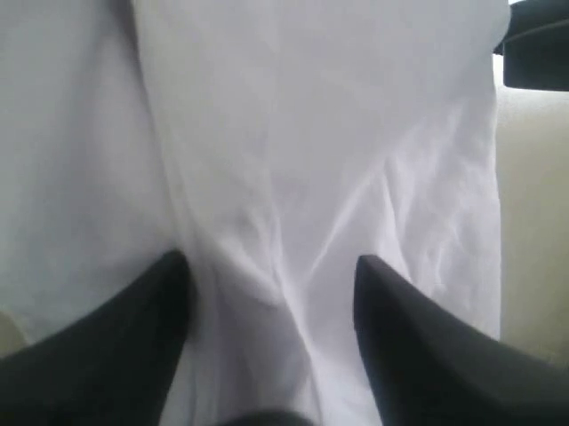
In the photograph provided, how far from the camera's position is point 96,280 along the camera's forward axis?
0.13 meters

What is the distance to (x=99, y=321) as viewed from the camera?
0.09 m

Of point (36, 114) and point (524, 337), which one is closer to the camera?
point (36, 114)

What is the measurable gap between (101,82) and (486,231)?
0.19m

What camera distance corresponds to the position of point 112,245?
0.13 metres

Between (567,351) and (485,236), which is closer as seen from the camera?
(485,236)

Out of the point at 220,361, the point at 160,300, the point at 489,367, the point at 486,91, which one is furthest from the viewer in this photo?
the point at 486,91

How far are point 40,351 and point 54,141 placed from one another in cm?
6.4

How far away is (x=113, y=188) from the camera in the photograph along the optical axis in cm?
12.8

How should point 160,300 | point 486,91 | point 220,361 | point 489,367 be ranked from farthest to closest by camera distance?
point 486,91
point 220,361
point 160,300
point 489,367

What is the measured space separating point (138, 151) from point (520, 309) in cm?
32.6

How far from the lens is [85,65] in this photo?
0.12 meters

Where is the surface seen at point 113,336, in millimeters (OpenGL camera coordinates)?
(-32, -27, -84)

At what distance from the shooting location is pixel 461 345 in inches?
3.24

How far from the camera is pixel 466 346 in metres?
0.08

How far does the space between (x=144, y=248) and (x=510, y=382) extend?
0.10 metres

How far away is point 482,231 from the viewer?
21.9 cm

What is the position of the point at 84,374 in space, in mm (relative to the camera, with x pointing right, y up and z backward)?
(-32, -30, -72)

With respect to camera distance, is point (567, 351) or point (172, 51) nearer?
point (172, 51)

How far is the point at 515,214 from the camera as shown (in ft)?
1.03

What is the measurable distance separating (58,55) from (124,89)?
19 mm

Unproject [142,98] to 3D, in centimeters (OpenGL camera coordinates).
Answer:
(-4.1, 2.8, -13.0)

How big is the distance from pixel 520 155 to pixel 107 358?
0.30m
